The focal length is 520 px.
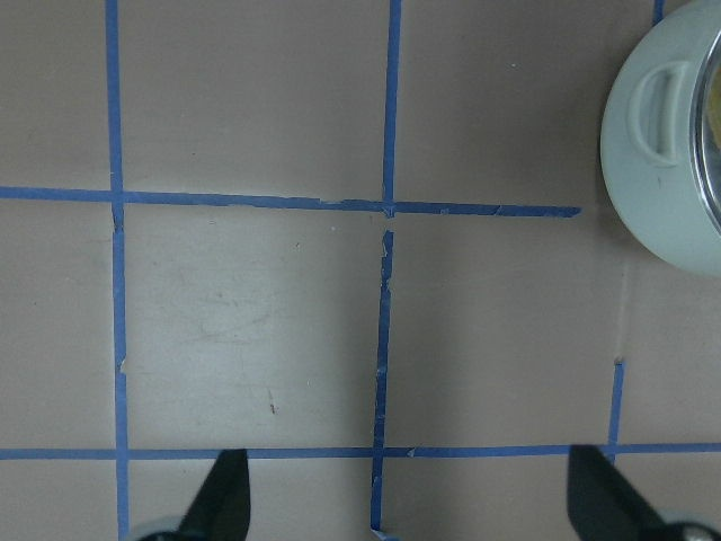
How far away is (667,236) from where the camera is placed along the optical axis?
1.382 feet

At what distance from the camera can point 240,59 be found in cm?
45.6

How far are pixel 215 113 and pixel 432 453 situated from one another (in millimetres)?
384

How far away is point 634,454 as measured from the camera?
0.542 meters

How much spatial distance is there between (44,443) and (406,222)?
0.397 metres

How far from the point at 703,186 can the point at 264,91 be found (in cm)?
35.6

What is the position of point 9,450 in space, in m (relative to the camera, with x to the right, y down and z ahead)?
(-0.333, 0.169, 0.484)

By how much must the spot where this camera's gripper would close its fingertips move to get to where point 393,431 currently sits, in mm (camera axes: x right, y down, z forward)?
(16, 101, 354)

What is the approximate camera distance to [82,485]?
495 millimetres

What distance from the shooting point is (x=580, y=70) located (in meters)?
0.483

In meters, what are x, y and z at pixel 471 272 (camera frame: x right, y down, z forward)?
(0.102, 0.003, 0.500)

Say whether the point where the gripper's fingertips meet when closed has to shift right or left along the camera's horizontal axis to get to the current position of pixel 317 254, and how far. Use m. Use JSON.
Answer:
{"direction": "left", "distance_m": 0.057}

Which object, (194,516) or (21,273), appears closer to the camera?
(194,516)

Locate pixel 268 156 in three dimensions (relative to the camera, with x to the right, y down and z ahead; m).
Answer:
(-0.087, -0.102, 0.469)

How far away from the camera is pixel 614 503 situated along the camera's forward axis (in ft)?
0.386

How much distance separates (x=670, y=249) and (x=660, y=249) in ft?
0.041

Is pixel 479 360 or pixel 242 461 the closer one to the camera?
pixel 242 461

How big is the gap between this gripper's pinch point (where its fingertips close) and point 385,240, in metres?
0.339

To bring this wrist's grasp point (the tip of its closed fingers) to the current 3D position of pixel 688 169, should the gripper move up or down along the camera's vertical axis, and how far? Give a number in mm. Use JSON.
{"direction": "up", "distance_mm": 129}

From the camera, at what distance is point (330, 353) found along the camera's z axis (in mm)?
498

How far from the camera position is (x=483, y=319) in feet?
1.665

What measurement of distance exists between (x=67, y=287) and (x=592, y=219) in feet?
1.619

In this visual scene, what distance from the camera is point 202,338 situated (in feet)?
1.594

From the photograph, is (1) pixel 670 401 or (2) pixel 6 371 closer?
(2) pixel 6 371

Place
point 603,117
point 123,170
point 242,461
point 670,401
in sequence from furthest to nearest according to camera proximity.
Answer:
point 670,401, point 603,117, point 123,170, point 242,461

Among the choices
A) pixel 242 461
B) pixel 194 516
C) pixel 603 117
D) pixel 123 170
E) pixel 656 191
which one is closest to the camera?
pixel 194 516

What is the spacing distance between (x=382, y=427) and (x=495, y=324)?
0.150m
